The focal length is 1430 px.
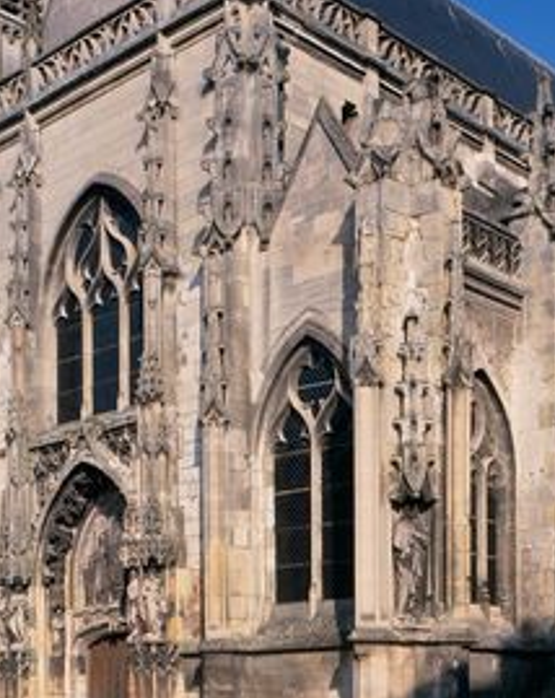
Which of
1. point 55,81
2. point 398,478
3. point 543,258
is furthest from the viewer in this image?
point 55,81

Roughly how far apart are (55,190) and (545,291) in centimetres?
792

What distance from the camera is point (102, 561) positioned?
20822mm

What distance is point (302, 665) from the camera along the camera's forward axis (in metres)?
16.8

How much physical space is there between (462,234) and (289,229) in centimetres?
216

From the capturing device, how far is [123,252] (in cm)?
2087

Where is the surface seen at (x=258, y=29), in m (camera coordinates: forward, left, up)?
(18.43, 0.27, 4.16)

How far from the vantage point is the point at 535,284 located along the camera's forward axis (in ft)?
61.1

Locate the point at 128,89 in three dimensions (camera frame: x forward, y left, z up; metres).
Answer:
(20.77, 2.18, 3.77)

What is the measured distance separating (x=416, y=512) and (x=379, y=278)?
2.50 meters

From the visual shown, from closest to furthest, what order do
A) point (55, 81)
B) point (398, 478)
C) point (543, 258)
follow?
point (398, 478), point (543, 258), point (55, 81)

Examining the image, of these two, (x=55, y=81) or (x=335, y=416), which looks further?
(x=55, y=81)

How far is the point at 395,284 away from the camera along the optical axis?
617 inches

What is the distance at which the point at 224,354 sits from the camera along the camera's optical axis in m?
17.5

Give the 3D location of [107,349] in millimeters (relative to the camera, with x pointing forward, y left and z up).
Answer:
(20924, 2432, 19)

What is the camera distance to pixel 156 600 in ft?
58.7

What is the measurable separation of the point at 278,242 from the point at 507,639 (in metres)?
5.54

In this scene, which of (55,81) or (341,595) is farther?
(55,81)

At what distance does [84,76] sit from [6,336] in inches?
162

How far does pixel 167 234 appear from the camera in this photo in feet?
62.1

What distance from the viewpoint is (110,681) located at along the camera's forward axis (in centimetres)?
2057

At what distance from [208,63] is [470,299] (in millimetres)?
4844
